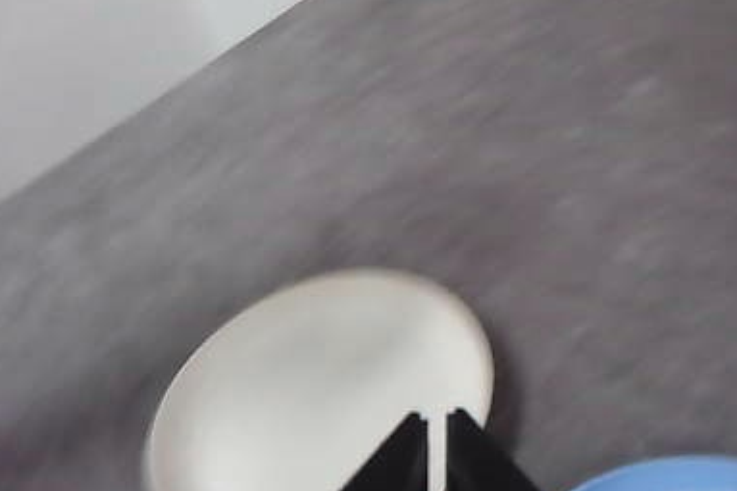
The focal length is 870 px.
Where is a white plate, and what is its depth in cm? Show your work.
Location: (283, 403)
Edge pixels: (145, 475), (487, 346)
Span in pixels = sqrt((487 - 145)^2 + (475 - 346)^2) = 366 px
True span ≈ 20.1 cm
Depth = focal length * true span / span in pixels = 870 * 20.1 / 366 = 47.8 cm
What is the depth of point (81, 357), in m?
0.60
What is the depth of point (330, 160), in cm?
69.0
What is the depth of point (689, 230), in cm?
54.3
